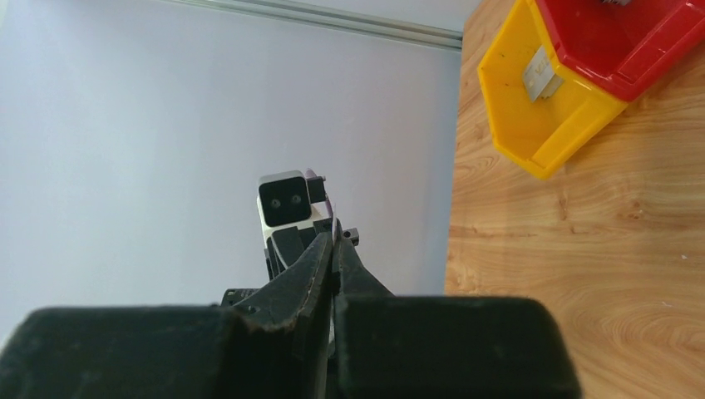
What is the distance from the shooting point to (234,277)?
2.371 feet

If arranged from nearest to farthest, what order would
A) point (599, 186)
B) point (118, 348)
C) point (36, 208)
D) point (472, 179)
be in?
point (118, 348) → point (599, 186) → point (472, 179) → point (36, 208)

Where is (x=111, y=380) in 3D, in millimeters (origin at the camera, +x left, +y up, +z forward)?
(20, -15, 30)

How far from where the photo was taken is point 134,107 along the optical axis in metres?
0.732

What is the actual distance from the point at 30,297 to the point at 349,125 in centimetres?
71.4

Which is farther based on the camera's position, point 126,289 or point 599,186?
point 126,289

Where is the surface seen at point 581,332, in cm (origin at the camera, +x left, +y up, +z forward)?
(-23.4, -13.6, 35.5)

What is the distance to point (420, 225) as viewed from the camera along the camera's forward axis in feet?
2.518

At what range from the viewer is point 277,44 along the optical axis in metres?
0.774

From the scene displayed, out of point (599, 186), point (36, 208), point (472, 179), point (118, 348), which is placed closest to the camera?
point (118, 348)

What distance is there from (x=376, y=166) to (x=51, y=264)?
0.674 m

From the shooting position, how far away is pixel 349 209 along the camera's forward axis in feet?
2.487

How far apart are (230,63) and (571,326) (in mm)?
752

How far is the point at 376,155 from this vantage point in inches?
30.48

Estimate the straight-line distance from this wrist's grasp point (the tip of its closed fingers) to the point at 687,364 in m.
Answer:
0.293

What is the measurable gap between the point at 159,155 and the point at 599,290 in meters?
0.761

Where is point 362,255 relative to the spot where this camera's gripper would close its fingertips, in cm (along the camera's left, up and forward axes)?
(-3.4, -10.4, 60.2)

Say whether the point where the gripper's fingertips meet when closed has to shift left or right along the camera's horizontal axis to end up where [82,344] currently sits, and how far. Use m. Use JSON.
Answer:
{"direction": "left", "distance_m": 0.018}

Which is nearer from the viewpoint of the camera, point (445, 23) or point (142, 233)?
point (142, 233)

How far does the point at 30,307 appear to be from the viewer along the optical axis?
68.0 centimetres

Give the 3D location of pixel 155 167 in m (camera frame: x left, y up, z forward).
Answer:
(0.397, 0.061, 0.726)

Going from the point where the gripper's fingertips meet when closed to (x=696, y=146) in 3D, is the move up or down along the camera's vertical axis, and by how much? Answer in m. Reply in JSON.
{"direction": "up", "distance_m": 0.057}

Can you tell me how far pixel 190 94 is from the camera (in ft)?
2.448

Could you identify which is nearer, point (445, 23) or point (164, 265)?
point (164, 265)

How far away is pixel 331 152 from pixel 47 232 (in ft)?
1.912

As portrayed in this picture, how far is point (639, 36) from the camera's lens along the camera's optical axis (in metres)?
0.324

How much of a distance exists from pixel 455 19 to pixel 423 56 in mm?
96
